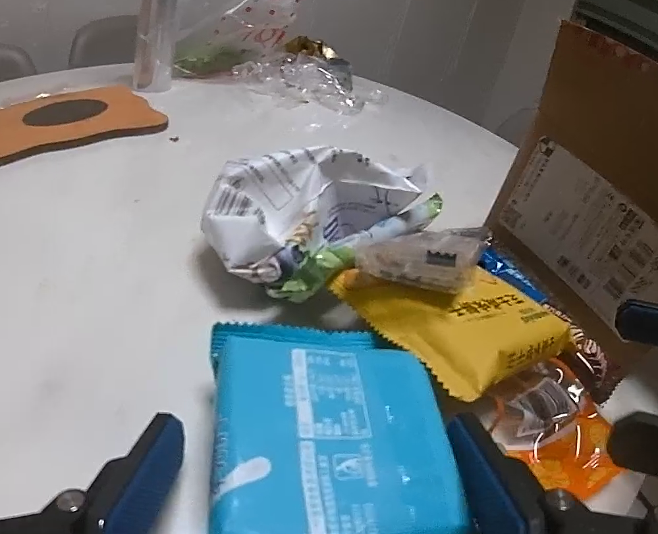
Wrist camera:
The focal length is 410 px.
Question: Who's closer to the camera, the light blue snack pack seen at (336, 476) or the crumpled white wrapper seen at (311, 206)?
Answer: The light blue snack pack

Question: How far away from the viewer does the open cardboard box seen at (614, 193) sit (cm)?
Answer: Around 20.2 cm

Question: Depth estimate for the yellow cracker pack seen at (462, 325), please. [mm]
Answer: Around 140 mm

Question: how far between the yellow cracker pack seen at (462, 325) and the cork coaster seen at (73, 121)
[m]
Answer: Around 0.376 m

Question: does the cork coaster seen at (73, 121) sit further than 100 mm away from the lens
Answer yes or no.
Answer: Yes

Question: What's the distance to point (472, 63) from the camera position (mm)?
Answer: Around 1718 mm

